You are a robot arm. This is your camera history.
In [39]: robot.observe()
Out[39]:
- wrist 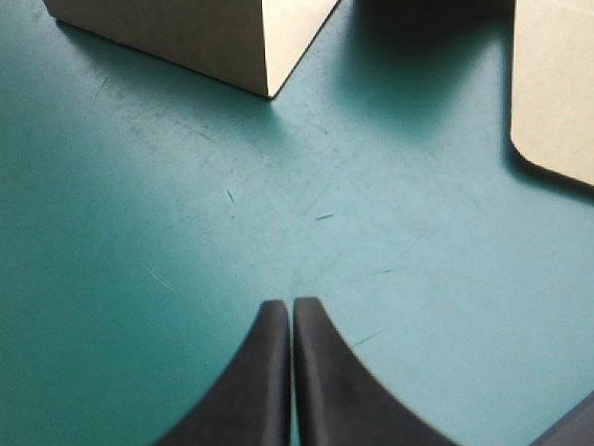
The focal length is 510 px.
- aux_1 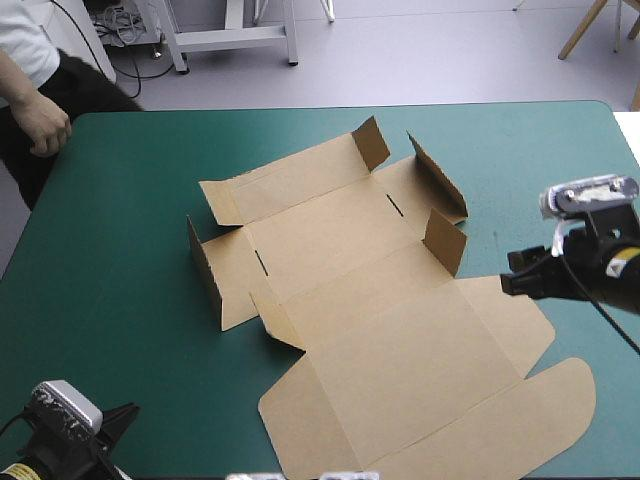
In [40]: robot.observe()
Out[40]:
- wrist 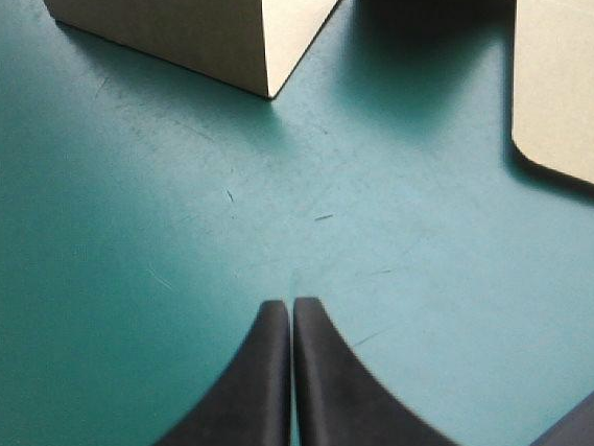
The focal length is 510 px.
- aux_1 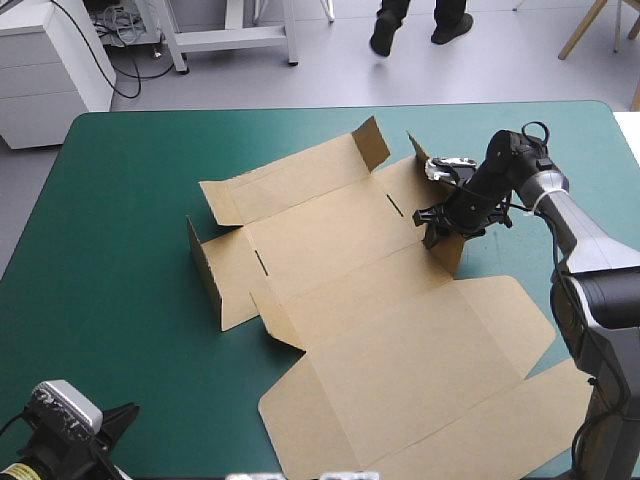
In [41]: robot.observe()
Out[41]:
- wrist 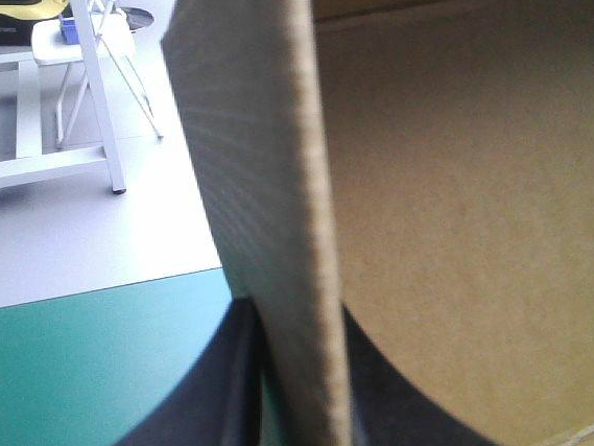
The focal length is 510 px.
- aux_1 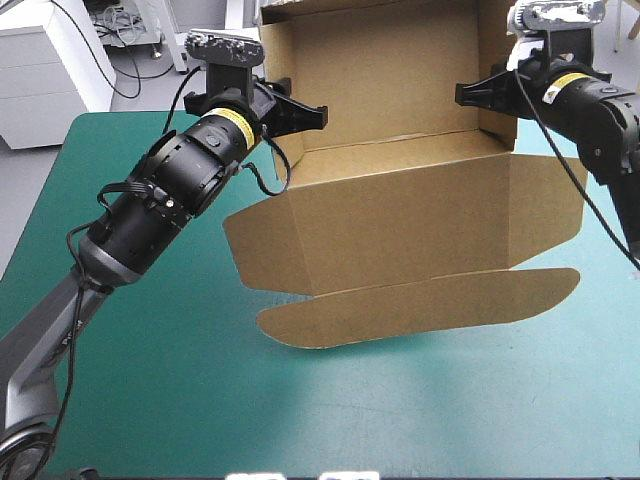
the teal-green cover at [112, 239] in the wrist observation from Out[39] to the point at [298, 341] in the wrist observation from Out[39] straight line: 199mm
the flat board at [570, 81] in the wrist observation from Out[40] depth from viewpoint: 274mm
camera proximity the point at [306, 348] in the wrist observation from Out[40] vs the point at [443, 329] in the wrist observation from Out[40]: The point at [306, 348] in the wrist observation from Out[40]
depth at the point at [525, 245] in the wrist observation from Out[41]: 217mm
